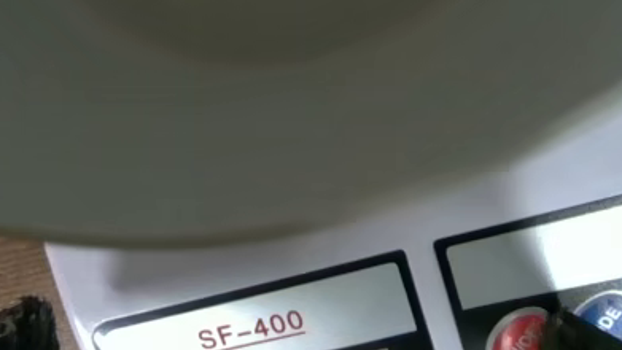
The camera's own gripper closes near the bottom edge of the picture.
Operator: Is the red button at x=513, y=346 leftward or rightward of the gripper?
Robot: The side of the gripper that the red button at x=513, y=346 is on is the right.
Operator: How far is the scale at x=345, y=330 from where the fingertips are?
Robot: The distance from the fingertips to the scale at x=345, y=330 is 1.2 cm.
